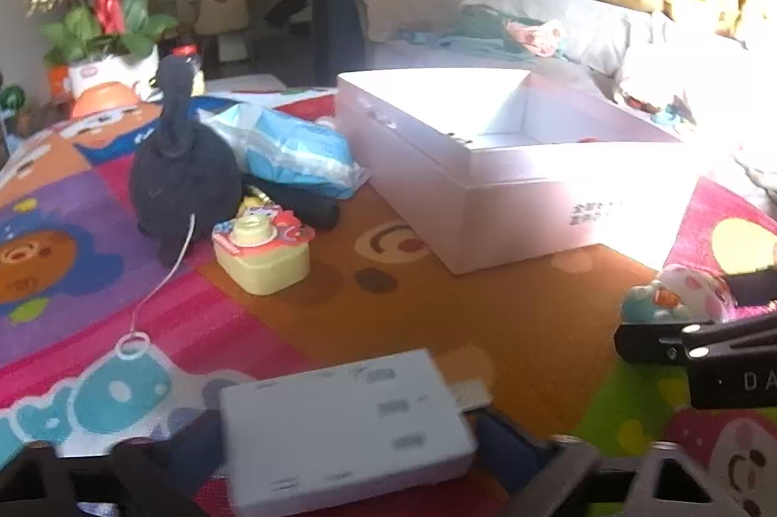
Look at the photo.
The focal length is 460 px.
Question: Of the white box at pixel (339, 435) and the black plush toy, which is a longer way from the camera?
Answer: Looks like the black plush toy.

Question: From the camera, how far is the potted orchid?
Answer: About 0.869 m from the camera.

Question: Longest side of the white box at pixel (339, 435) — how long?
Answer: That's around 0.071 m.

